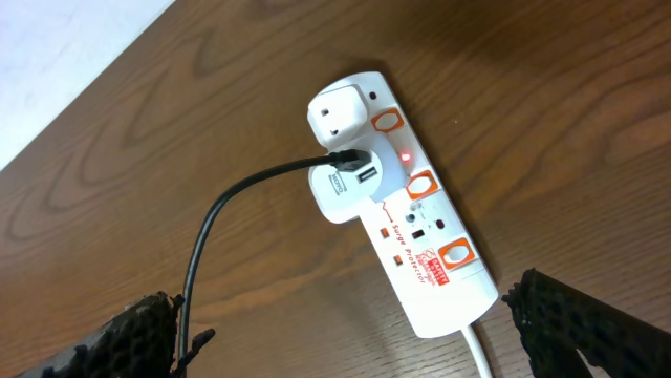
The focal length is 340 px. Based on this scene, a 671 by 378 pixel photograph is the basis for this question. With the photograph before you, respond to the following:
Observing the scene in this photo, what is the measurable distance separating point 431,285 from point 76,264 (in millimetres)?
469

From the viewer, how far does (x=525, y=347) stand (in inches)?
3.57

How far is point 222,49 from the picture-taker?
354 millimetres

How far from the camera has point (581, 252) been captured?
0.230m

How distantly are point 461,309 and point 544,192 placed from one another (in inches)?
3.97

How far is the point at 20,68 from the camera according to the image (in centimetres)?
38.6

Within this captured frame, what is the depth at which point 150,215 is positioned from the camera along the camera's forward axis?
0.396m

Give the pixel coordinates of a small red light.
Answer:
(405, 158)

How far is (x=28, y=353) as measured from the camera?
501 mm

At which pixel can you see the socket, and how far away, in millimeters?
(419, 226), 248 millimeters

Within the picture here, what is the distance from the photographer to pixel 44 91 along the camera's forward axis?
429 mm

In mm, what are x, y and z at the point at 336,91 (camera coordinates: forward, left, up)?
(270, -3, 76)

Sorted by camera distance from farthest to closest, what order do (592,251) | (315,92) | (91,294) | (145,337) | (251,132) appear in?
(91,294) → (251,132) → (315,92) → (592,251) → (145,337)

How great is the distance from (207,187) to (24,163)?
14.22 inches

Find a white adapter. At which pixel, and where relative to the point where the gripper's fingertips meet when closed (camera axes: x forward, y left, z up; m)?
(341, 189), offset (0.141, -0.006, 0.033)

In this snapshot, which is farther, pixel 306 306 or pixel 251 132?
pixel 251 132

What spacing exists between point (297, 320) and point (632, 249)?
26.2 centimetres

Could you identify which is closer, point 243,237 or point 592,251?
point 592,251

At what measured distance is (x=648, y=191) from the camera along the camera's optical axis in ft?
0.711

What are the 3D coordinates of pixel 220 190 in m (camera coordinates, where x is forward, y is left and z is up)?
(0.353, 0.116, -0.003)
